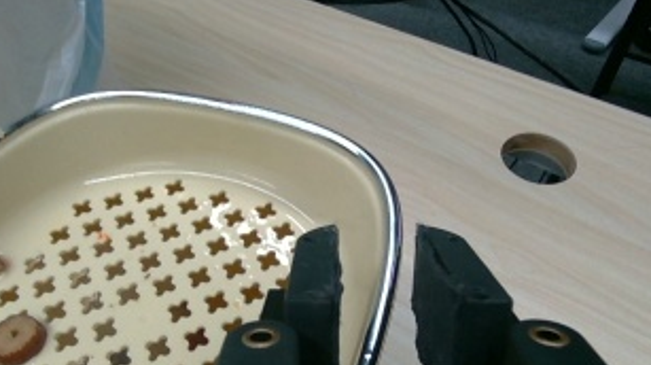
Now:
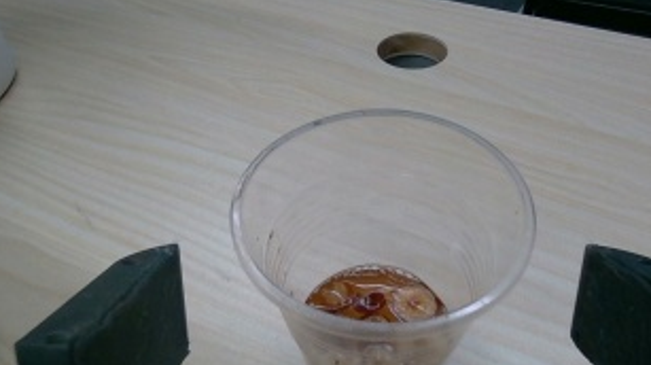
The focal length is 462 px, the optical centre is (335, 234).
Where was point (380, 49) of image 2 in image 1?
[503, 150]
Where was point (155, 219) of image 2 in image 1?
hidden
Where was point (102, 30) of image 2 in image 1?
[217, 94]
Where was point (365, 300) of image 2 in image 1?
out of view
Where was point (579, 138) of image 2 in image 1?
out of view
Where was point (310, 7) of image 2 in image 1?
[429, 86]
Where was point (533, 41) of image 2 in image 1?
out of view
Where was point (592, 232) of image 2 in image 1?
out of view
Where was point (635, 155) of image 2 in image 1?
out of view
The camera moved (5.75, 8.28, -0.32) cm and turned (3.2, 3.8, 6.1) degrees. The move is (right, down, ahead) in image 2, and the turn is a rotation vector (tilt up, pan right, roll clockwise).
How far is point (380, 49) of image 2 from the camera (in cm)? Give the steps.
Match in image 1: (503, 150)
Lens distortion: small
Without the rotation = (503, 150) rotated by (-3.2, -3.8, -6.1) degrees = (460, 163)
Shift in y = 163 − 49 = 114 px
Pixels from centre = 163 − 234 = -71 px
Depth = (focal length × move down − pixels from centre × move ahead) / shift = (462 × 8.28 − (-71) × (-0.32)) / 114 = (3825.36 − 22.72) / 114 = 3802.64 / 114 = 33.4 cm
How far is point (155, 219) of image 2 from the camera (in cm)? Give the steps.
Match in image 1: hidden, so can't triangulate
Depth ≈ 23.4 cm
